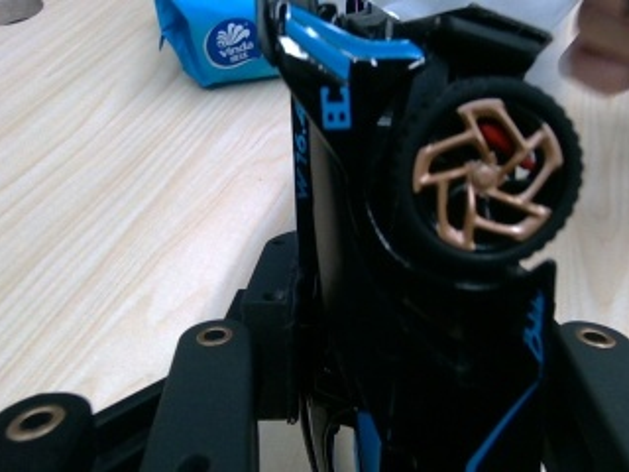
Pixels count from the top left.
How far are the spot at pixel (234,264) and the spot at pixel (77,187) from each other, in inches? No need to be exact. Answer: 4 inches
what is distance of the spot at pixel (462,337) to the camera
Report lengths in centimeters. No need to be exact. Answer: 6 centimeters
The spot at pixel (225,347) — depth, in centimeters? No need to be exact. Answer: 7 centimeters
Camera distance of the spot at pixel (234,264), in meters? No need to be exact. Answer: 0.20 meters
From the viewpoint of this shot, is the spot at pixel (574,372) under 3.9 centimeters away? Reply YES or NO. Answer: NO
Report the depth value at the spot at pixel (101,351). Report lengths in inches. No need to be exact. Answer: 7 inches
